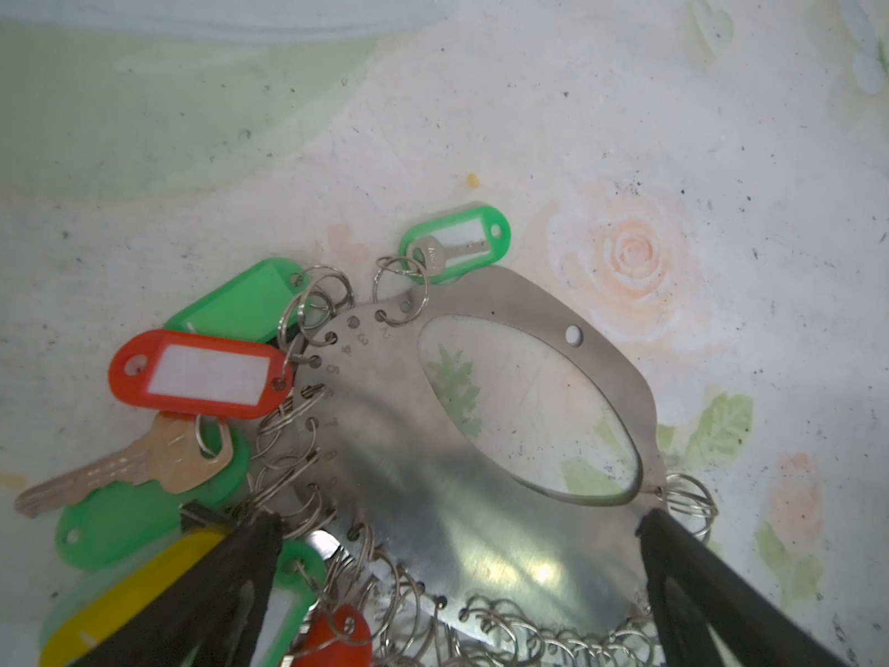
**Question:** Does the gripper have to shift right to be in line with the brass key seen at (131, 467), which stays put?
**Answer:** no

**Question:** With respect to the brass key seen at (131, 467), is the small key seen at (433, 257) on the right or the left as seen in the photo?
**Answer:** right

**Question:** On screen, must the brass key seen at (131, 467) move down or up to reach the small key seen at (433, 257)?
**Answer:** up

